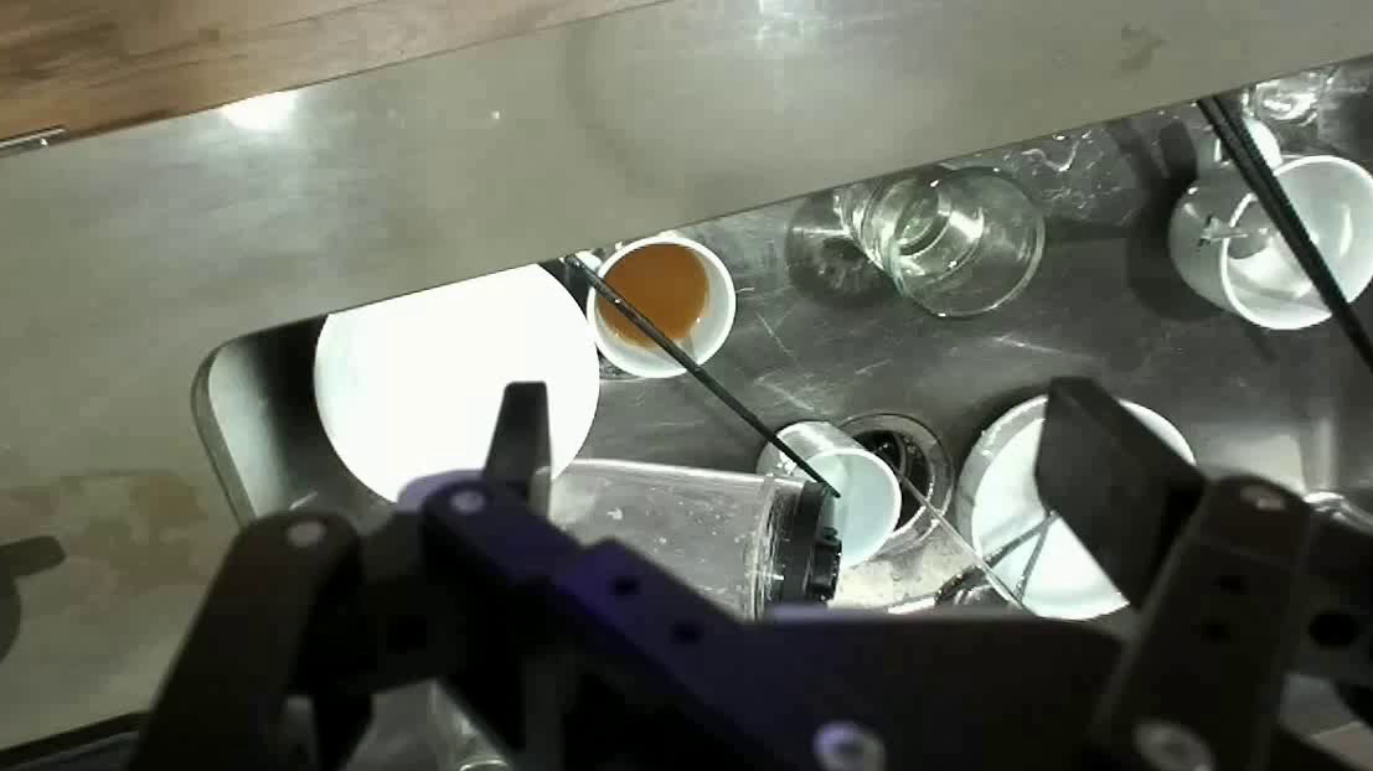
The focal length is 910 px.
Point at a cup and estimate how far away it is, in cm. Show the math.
Position in the image: (633, 353)
Edges: (641, 310), (700, 244)
Apparent size = √((700 - 641)² + (310 - 244)²) = 89 px
Real size ≈ 5.3 cm
Depth = focal length · real size / apparent size = 910 · 5.3 / 89 = 54.2 cm
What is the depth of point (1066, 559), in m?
0.655
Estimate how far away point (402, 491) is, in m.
0.535
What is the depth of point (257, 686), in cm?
8.4
